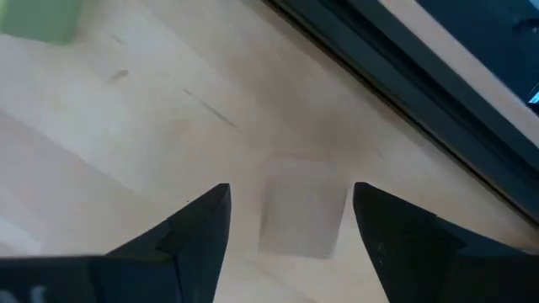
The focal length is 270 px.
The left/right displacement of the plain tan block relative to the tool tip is 0.2 inches to the right.
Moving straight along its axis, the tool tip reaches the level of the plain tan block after 0.5 inches.
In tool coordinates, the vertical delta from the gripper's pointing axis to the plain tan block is 0.5 inches down.
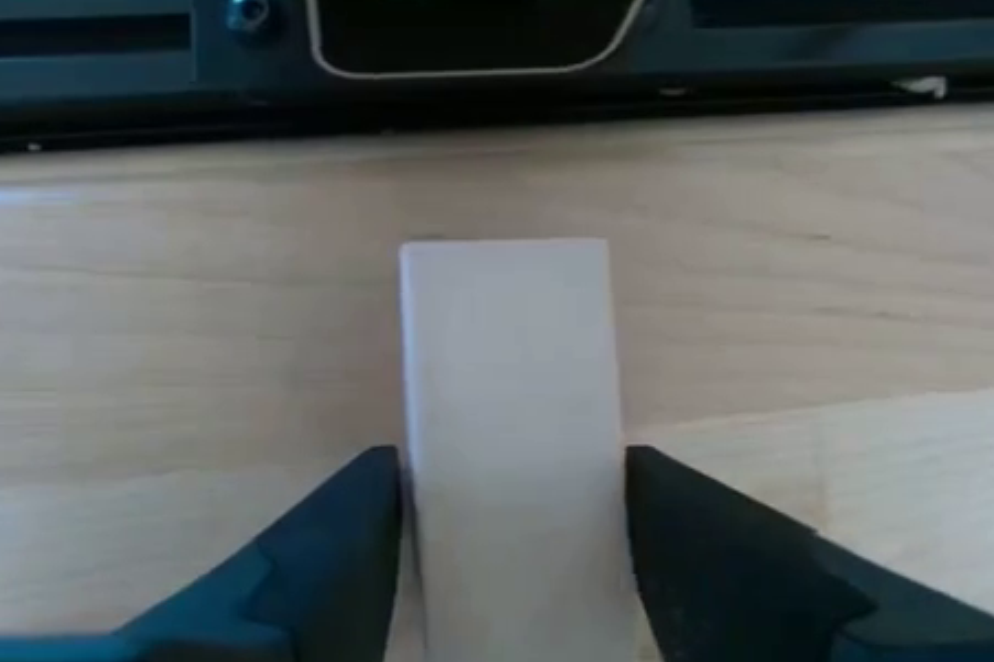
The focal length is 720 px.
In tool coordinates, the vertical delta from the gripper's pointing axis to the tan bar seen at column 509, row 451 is 0.5 inches up.
